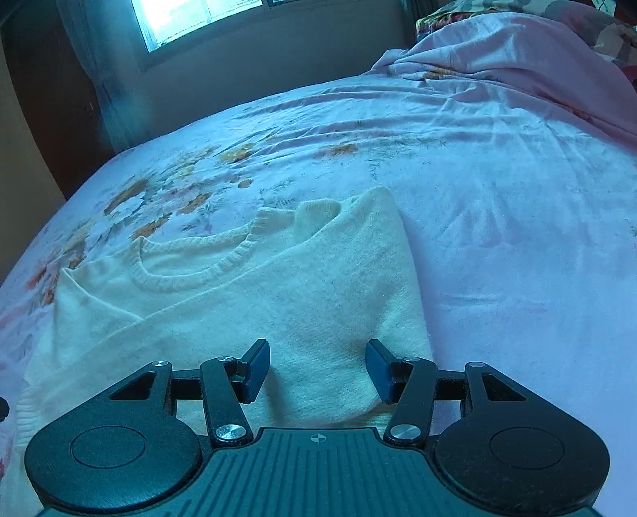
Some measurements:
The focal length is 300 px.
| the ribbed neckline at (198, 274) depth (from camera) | 247 mm |
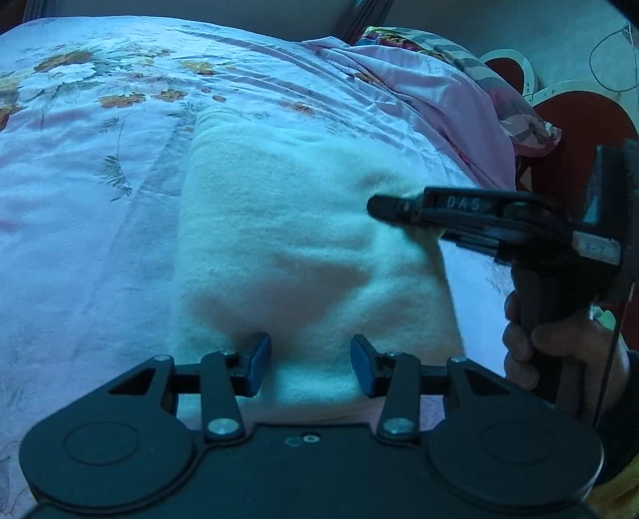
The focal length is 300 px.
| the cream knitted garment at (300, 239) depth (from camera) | 176 mm |
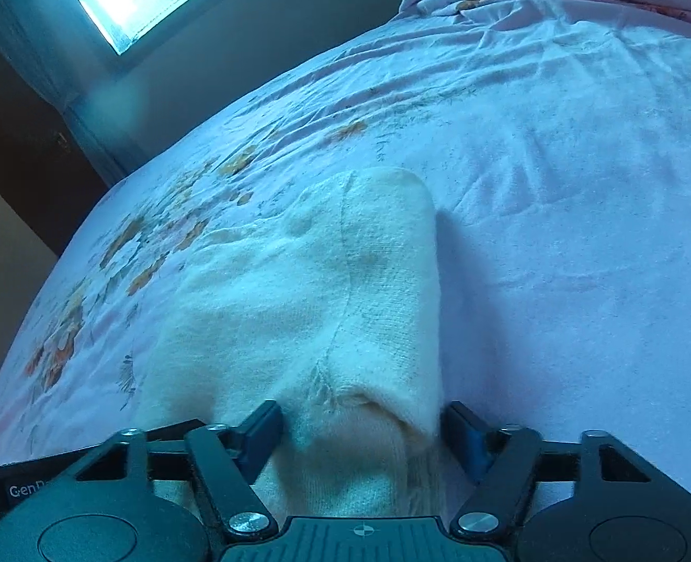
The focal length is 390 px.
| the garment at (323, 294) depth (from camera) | 185 mm |
